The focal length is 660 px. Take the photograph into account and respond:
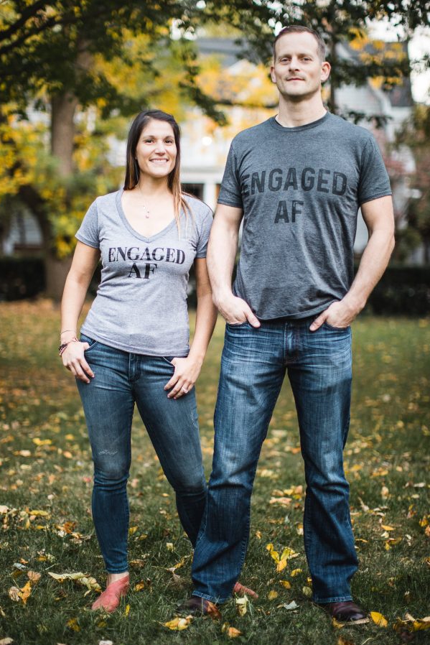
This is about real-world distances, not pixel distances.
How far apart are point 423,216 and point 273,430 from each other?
17993 millimetres

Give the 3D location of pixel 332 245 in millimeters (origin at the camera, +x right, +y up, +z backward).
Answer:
(494, 326, -2805)

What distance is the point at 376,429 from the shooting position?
678 cm

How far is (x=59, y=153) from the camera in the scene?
615 inches

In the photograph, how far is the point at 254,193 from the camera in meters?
2.86

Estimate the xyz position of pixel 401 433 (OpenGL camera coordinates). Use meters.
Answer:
(1.84, -1.09, -6.59)

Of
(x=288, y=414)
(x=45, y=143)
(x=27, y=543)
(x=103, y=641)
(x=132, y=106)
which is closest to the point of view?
(x=103, y=641)

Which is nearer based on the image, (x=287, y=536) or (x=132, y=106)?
(x=287, y=536)

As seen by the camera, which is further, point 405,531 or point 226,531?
point 405,531

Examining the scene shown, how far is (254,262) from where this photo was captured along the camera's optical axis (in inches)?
113

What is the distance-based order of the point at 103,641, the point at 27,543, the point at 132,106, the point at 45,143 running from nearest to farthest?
the point at 103,641
the point at 27,543
the point at 132,106
the point at 45,143

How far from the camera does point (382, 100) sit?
75.4 ft

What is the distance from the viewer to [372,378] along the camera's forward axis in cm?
949

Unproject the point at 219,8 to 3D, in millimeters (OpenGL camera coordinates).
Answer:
(41, 2967, -6221)

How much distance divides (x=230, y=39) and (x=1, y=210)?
11734mm

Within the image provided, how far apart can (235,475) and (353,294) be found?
3.02 ft

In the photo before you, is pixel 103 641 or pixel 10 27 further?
pixel 10 27

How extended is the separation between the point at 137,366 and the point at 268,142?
44.5 inches

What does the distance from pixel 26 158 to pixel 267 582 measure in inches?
522

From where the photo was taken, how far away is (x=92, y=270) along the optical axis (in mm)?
3161

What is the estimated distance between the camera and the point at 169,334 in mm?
2946

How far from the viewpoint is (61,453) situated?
5.63m

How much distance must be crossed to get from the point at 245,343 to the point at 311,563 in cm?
106
